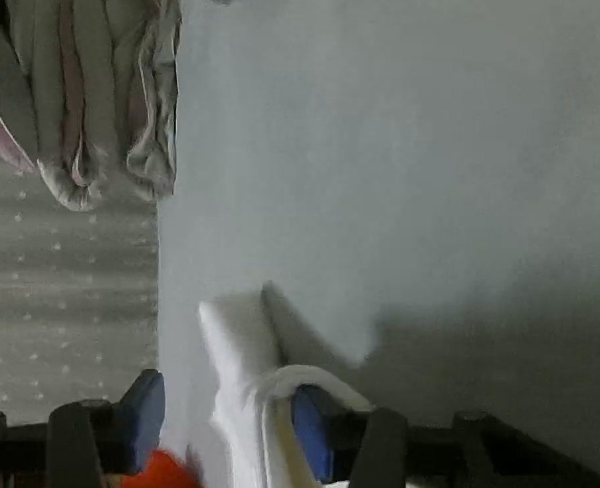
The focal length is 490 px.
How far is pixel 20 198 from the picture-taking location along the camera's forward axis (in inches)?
73.77

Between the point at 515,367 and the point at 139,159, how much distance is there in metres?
0.740

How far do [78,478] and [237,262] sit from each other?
0.824 feet

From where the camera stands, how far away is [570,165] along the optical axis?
7.0 cm

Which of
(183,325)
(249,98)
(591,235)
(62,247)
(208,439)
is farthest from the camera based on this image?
(62,247)

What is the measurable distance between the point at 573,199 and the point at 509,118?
0.069ft

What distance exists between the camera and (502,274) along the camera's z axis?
0.088 meters

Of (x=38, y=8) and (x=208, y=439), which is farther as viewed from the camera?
(x=38, y=8)

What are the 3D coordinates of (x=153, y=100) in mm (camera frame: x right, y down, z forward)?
(-219, -222, 711)

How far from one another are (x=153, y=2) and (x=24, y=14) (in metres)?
0.208

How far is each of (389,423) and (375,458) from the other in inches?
0.53

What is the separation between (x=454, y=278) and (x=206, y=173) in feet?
1.165

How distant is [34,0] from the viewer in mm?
628

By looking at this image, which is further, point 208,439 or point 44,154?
point 44,154

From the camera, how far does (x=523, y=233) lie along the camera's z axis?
0.082 metres

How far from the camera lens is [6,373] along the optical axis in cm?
194.7

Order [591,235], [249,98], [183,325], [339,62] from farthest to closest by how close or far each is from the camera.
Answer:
1. [183,325]
2. [249,98]
3. [339,62]
4. [591,235]

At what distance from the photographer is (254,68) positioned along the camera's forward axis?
0.263 meters

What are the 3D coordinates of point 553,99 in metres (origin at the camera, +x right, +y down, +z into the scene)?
(0.042, -0.024, 0.072)

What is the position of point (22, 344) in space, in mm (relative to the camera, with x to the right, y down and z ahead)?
(-1237, 451, 1947)

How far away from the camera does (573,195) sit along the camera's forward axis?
7.0 centimetres

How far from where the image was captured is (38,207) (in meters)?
1.896

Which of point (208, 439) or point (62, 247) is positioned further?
point (62, 247)
